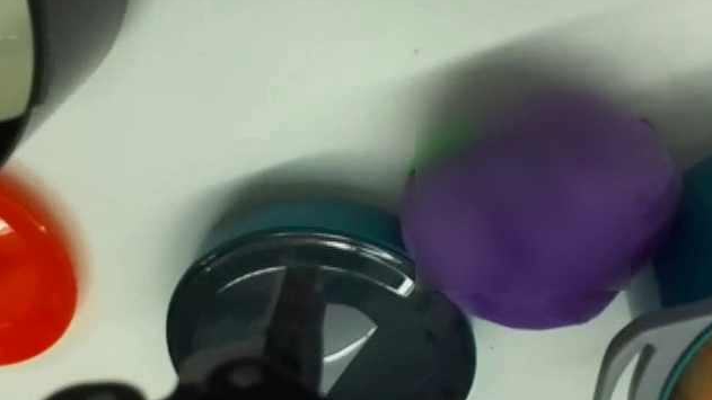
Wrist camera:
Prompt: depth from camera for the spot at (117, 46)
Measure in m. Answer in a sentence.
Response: The z-distance from the camera to the spot at (117, 46) is 0.276 metres.

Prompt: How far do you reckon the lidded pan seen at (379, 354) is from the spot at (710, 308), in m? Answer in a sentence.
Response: Going straight from the lidded pan seen at (379, 354) to the spot at (710, 308) covers 0.114 metres.

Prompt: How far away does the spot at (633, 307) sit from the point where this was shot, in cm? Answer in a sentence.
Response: The spot at (633, 307) appears at a camera distance of 29.0 centimetres.

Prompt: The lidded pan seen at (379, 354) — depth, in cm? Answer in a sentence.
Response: The distance from the camera to the lidded pan seen at (379, 354) is 28.0 centimetres.

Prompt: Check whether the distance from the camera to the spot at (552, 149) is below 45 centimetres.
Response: Yes

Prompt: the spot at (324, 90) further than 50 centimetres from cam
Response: No

